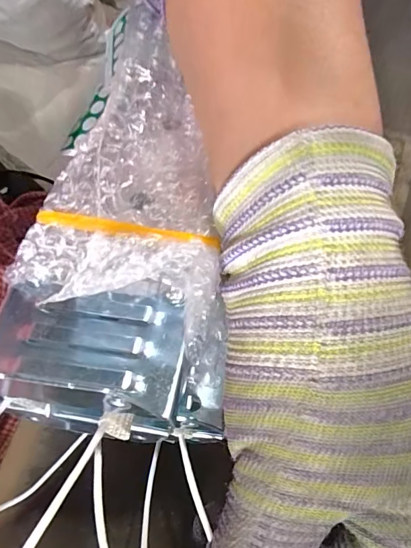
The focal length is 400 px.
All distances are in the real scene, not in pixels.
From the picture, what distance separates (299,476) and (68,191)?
0.124m

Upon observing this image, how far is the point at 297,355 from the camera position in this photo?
8.6 centimetres

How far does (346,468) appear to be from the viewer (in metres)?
0.083

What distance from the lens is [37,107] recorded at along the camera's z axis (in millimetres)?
1262

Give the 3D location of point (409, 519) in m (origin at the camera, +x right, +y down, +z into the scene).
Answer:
(0.056, 0.068, 0.092)

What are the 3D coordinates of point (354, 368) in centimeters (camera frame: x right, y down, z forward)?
(3.4, 2.3, 8.4)

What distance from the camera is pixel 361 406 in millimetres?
83

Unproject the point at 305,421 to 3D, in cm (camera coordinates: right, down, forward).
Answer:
(2.3, 3.4, 8.3)

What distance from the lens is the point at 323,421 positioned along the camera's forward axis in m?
0.082

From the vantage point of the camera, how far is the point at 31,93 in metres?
1.256

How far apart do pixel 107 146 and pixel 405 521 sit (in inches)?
6.04

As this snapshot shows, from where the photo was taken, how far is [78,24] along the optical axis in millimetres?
1203

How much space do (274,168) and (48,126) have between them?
4.209ft

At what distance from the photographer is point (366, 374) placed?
0.084m

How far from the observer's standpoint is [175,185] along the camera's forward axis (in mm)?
161

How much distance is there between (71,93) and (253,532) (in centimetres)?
132.1
